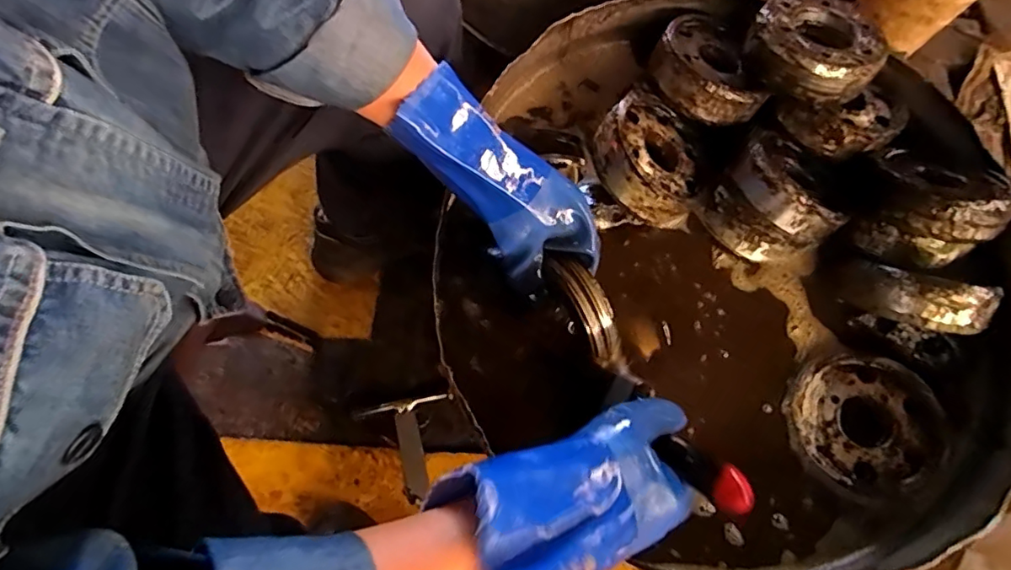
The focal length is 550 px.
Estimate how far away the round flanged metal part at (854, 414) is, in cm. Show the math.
Edges: (782, 412), (944, 412)
True size ≈ 13.9 cm
Apparent size = 944 − 782 = 162 px
Distance from the camera = focal length × true size / apparent size = 550 × 13.9 / 162 = 47.2 cm
